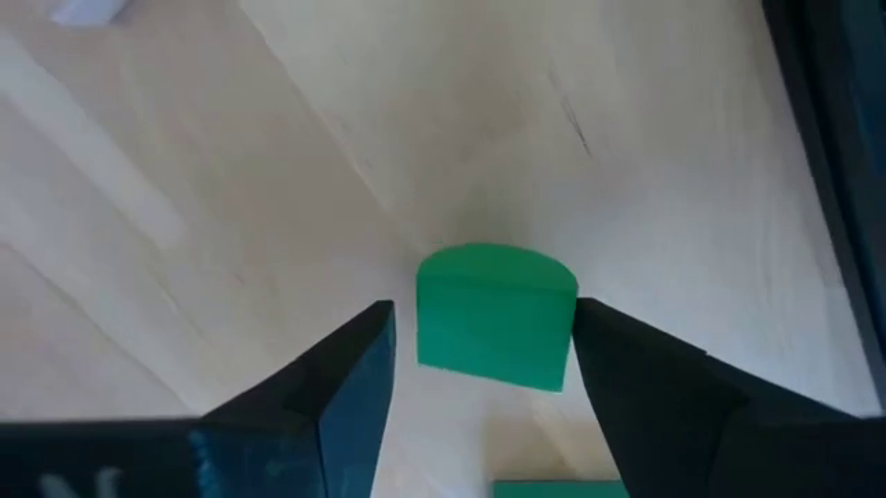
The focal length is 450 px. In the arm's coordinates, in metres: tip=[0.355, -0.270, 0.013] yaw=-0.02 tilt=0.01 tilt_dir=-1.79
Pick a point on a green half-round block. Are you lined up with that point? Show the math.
Green half-round block: pixel (494, 317)
Spot straight below the gripper: (485, 322)
Error right in the image ≈ 0.002 m
Error up in the image ≈ 0.002 m
Image right, in the arm's axes = (cos(yaw), sin(yaw)) = (cos(-0.02), sin(-0.02)) = (1.000, -0.020)
Image up, in the arm's axes = (-sin(yaw), cos(yaw)) = (0.020, 1.000)
Move = error right × image right + error up × image up = 0.002 × (1.000, -0.020) + 0.002 × (0.020, 1.000) = (0.002, 0.002) m
Target = tip + move = (0.355, -0.270) + (0.002, 0.002) = (0.357, -0.268) m
Length of the move = √(0.002² + 0.002²) = 0.003 m
Lined up (within 0.02 m)? 0.003 < 0.02, so yes
